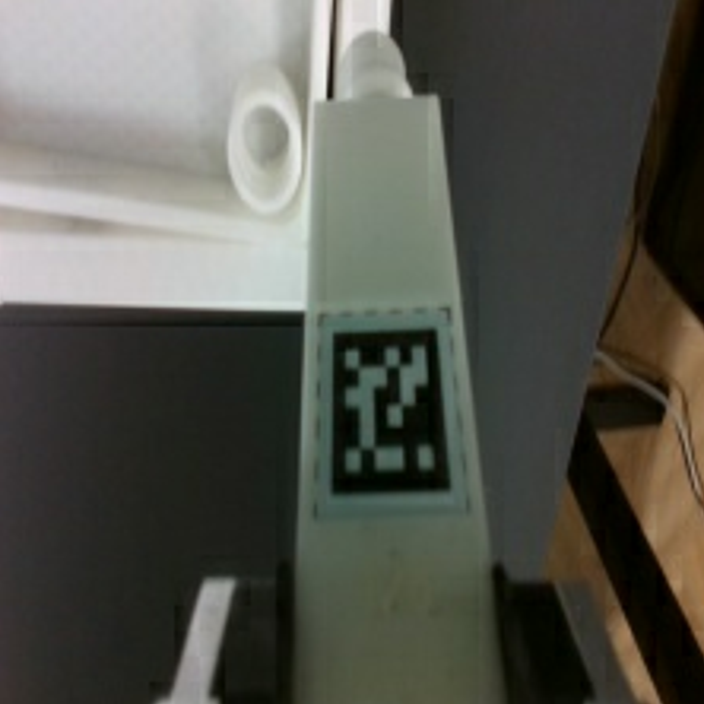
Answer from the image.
straight-line distance the surface at [169, 296] to the surface at [619, 150]: 247 millimeters.
direct distance the surface at [277, 169]–the surface at [566, 163]: 161 millimeters.
the surface at [195, 369] z distance from camera: 290 millimeters.
